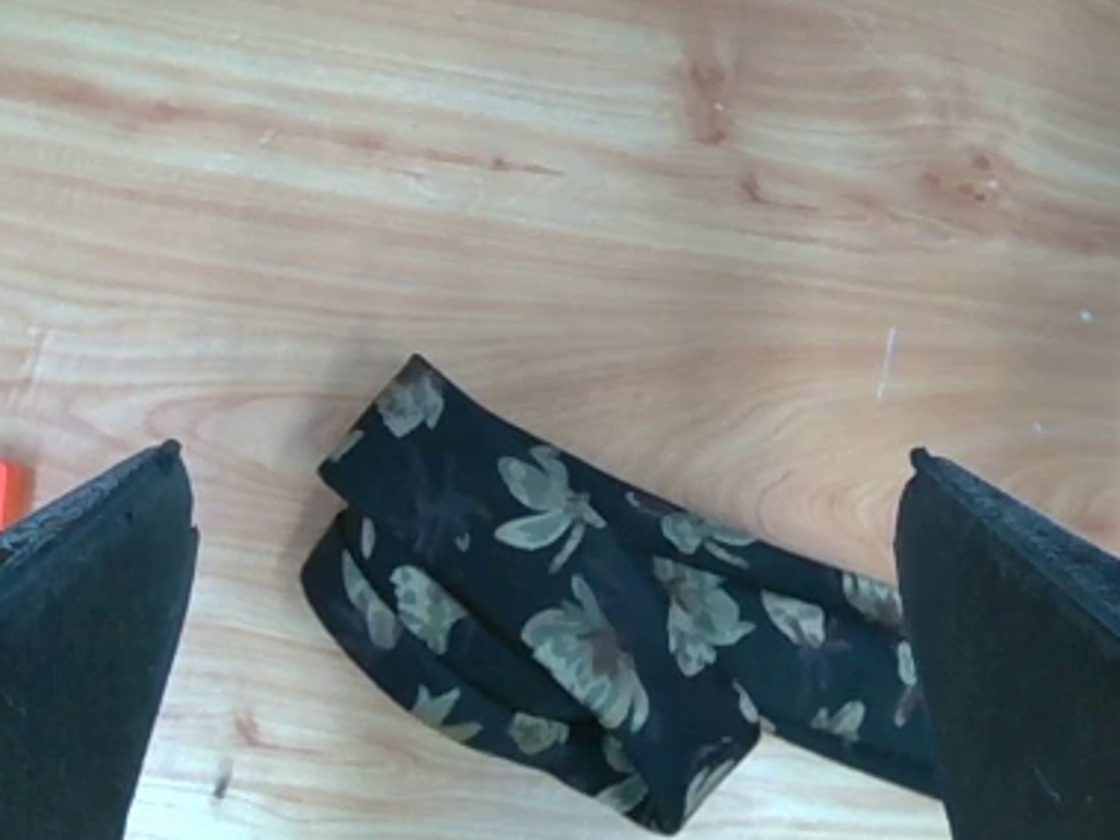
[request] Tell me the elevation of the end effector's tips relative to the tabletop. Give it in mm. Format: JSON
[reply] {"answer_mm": 205}
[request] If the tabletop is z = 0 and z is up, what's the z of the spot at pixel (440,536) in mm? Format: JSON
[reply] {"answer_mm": 42}
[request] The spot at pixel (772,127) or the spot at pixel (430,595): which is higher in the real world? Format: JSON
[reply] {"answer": "spot at pixel (430,595)"}
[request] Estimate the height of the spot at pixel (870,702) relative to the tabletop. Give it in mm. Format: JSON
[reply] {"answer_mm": 15}
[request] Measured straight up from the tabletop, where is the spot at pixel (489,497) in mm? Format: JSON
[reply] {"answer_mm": 45}
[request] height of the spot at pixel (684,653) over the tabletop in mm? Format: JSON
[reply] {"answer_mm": 24}
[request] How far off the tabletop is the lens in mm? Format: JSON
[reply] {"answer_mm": 353}
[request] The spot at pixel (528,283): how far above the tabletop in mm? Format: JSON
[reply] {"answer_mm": 0}
